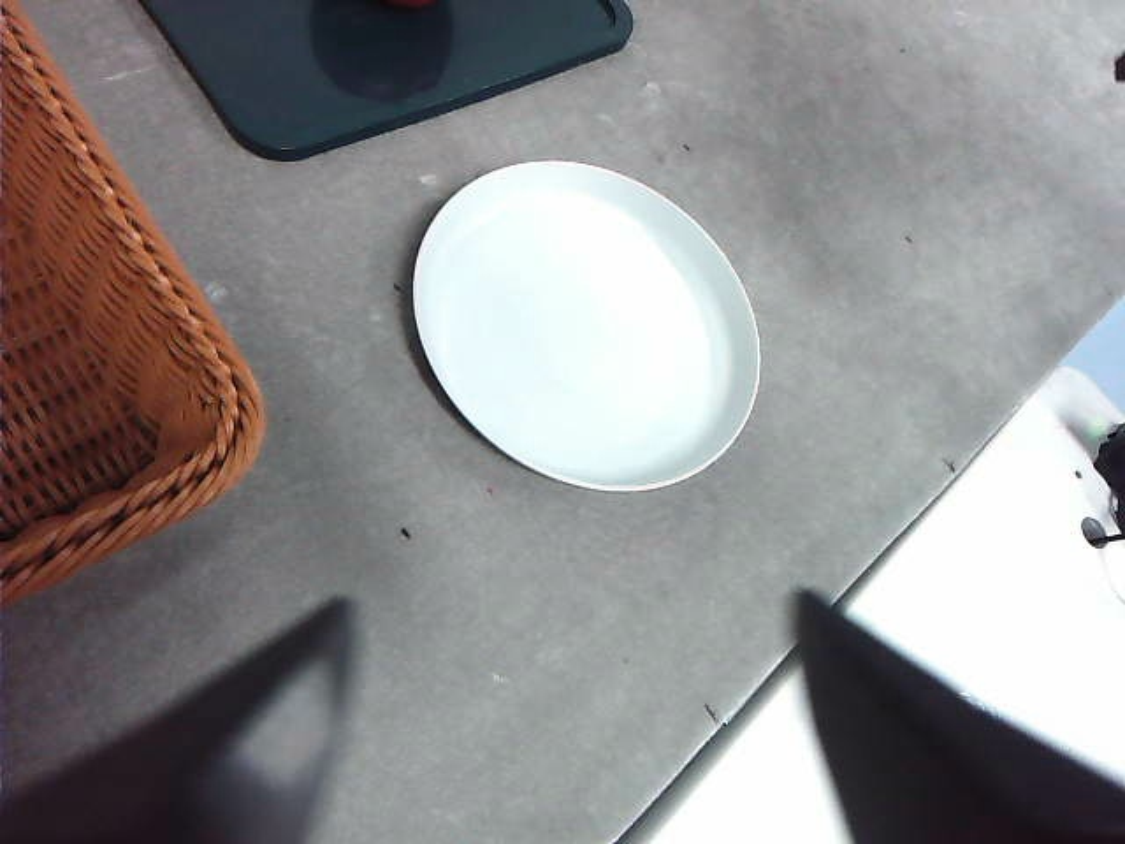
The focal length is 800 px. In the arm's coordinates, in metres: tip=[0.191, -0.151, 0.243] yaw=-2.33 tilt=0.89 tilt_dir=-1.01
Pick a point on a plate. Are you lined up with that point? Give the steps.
Plate: pixel (587, 329)
Going straight down, the gripper lands at: (410, 762)
Gap right in the image: about 0.071 m
Gap up in the image: about 0.209 m
Image right, in the arm's axes = (cos(yaw), sin(yaw)) = (cos(-2.33), sin(-2.33)) = (-0.688, -0.725)
Image up, in the arm's axes = (-sin(yaw), cos(yaw)) = (0.725, -0.688)
Move = gap right * image right + gap up * image up = 0.071 * (-0.688, -0.725) + 0.209 * (0.725, -0.688) = (0.103, -0.195) m
Target = tip + move = (0.191, -0.151) + (0.103, -0.195) = (0.294, -0.346) m
Length of the move = sqrt(0.103^2 + (-0.195)^2) = 0.221 m
Lined up (within 0.02 m)? 0.221 >= 0.02, so no
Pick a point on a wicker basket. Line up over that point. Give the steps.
Wicker basket: pixel (130, 403)
Going straight down, the gripper lands at: (410, 762)
Gap right in the image: about -0.123 m
Gap up in the image: about 0.126 m
Image right, in the arm's axes = (cos(yaw), sin(yaw)) = (cos(-2.33), sin(-2.33)) = (-0.688, -0.725)
Image up, in the arm's axes = (-sin(yaw), cos(yaw)) = (0.725, -0.688)
Move = gap right * image right + gap up * image up = -0.123 * (-0.688, -0.725) + 0.126 * (0.725, -0.688) = (0.176, 0.002) m
Target = tip + move = (0.191, -0.151) + (0.176, 0.002) = (0.367, -0.149) m
Length of the move = sqrt(0.176^2 + 0.002^2) = 0.176 m
Lined up before moving (within 0.02 m)? 0.176 >= 0.02, so no
